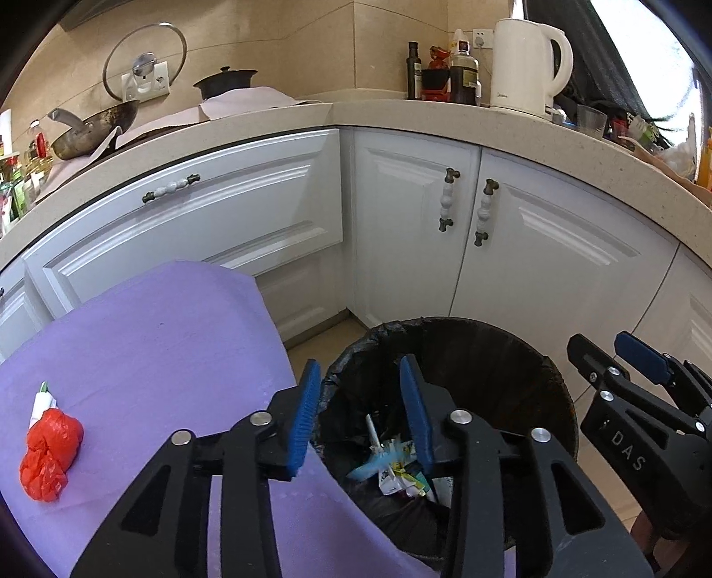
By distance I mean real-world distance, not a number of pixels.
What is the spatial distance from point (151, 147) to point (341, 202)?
504 millimetres

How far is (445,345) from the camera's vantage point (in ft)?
1.064

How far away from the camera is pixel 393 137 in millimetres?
476

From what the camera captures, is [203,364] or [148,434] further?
[203,364]

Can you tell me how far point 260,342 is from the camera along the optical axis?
0.716 ft

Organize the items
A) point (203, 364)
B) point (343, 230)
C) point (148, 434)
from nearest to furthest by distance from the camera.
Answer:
point (148, 434) < point (203, 364) < point (343, 230)

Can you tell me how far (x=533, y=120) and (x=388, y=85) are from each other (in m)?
0.601

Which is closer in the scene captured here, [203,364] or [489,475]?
[489,475]

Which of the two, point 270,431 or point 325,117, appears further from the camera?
point 325,117

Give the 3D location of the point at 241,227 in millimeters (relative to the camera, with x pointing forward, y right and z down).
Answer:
(535, -254, -152)

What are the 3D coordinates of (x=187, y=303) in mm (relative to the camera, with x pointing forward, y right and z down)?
(236, -173, 4)

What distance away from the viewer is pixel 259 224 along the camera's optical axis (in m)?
0.558

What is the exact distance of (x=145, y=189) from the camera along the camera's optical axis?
1.159 feet

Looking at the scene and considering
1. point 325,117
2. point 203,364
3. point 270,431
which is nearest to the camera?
point 270,431

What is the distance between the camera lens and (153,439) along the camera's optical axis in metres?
0.125

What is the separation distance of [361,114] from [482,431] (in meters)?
0.600

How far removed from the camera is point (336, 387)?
26.2 cm

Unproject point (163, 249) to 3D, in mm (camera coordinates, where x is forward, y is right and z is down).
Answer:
(435, -389, -98)

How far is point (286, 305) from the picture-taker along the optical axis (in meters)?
0.806

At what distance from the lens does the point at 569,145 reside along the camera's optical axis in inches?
8.66

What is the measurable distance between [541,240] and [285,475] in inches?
16.89

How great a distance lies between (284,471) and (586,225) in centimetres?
41.9
